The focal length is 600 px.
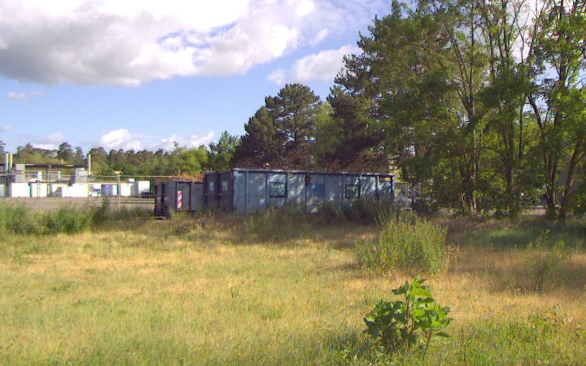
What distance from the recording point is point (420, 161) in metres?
17.6

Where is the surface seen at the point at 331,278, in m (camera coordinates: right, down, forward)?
(0.59, 1.40, 9.07)

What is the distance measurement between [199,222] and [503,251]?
843cm

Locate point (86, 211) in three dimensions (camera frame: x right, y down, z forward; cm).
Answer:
(-520, 69, 1551)

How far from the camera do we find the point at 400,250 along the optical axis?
31.9ft

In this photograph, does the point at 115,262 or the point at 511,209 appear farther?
the point at 511,209

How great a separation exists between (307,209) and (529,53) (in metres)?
7.99

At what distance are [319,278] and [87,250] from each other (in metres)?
5.87

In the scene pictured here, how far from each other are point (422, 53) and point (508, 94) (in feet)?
15.2

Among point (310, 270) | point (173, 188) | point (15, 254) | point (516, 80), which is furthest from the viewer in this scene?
point (173, 188)

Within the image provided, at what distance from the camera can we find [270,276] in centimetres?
960

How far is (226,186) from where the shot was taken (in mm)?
19321

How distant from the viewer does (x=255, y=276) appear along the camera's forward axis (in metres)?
9.52

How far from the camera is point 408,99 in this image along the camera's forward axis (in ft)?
56.5

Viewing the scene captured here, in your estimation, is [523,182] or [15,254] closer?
[15,254]

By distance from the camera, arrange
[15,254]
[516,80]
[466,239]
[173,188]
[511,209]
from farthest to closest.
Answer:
1. [173,188]
2. [511,209]
3. [516,80]
4. [466,239]
5. [15,254]

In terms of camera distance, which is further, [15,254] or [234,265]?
[15,254]

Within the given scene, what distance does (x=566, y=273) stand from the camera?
30.9ft

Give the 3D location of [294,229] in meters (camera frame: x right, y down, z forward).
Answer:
(0.06, 1.18, 15.65)

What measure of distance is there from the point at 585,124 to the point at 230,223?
31.4 feet

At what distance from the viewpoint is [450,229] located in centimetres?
1471

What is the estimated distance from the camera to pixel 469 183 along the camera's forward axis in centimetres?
1665

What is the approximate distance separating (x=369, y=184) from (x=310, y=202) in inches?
102
